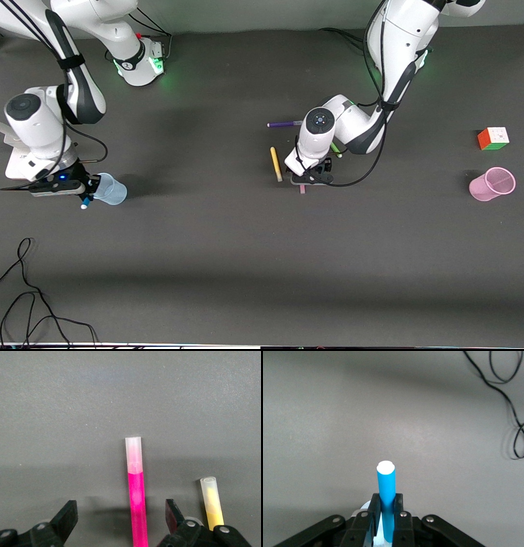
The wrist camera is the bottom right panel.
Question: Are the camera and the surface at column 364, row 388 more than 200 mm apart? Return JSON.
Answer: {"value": true}

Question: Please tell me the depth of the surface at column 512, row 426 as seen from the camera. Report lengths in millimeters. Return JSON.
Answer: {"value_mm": 350}

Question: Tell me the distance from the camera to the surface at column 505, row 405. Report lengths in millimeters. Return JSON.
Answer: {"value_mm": 355}

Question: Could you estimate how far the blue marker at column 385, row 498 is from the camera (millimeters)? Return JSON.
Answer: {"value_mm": 145}

